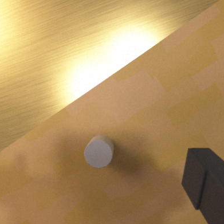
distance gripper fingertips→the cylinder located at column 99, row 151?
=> Measured from the fingertips, the cylinder located at column 99, row 151 is 0.135 m away.
